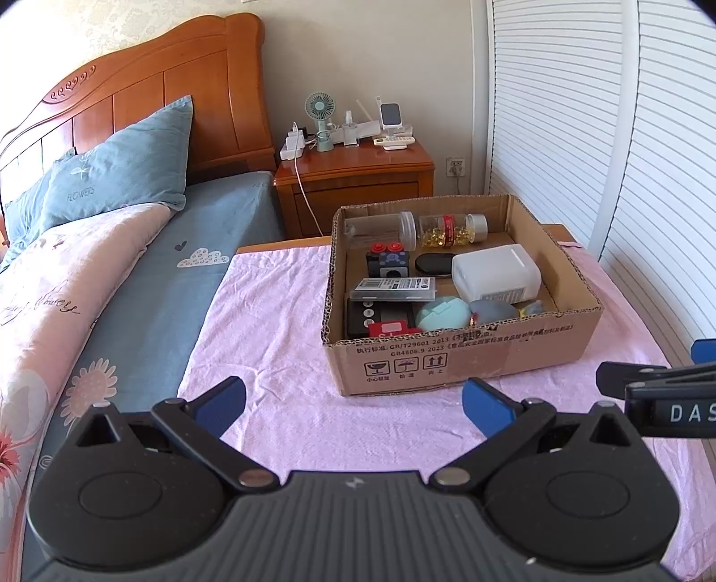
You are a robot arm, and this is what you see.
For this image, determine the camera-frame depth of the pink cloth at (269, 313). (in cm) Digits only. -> 40.0
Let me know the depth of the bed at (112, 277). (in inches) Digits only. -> 23.7
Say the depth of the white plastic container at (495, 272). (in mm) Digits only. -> 320
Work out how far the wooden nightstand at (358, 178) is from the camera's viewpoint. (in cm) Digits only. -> 92.2
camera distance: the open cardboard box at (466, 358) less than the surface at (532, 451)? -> No.
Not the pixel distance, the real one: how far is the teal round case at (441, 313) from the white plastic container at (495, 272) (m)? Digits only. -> 0.072
